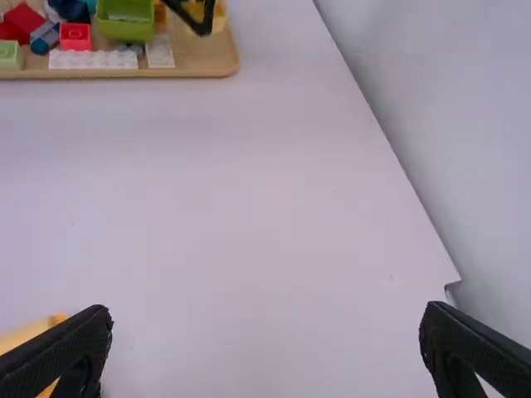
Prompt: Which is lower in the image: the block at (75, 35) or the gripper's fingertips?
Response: the gripper's fingertips

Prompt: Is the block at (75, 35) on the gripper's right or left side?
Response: left

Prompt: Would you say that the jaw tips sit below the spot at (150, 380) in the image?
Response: no

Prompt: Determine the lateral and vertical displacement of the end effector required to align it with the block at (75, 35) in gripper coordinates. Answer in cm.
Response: left: 23.2 centimetres; up: 8.5 centimetres

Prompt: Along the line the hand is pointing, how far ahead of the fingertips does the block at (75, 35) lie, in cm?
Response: 36.4 centimetres

